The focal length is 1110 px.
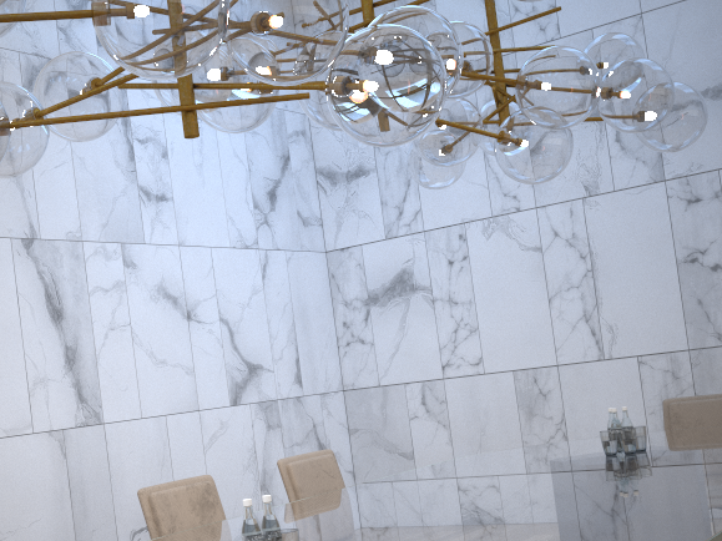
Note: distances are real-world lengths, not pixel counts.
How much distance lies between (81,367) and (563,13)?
180 inches

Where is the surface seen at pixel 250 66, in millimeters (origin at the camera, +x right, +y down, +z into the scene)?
(-244, -445, 2440)

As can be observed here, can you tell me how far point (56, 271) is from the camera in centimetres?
716

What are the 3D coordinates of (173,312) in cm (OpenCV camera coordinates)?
(-138, 31, 808)

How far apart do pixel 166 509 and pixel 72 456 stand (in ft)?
8.71

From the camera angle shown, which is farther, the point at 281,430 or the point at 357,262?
the point at 357,262

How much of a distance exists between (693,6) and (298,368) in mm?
4069

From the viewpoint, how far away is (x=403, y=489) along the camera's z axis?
191 inches

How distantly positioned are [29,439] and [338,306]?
12.3 feet

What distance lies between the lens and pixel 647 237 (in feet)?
27.8

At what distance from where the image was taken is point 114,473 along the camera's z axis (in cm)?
729

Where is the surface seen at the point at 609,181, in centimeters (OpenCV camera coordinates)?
(186, -66, 863)

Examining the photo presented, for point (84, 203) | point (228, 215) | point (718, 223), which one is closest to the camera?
point (84, 203)

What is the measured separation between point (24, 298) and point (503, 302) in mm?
3934

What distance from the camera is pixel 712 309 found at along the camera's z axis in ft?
27.0

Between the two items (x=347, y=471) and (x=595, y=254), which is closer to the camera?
(x=595, y=254)

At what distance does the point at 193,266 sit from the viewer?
27.4ft

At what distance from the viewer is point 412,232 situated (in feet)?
31.2

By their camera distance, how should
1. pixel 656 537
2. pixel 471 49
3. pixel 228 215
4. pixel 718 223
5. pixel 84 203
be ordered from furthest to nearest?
pixel 228 215 > pixel 718 223 > pixel 84 203 > pixel 471 49 > pixel 656 537

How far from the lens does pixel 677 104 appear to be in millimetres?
4522

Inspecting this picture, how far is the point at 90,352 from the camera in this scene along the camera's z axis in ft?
23.9

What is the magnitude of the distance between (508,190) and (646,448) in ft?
12.7
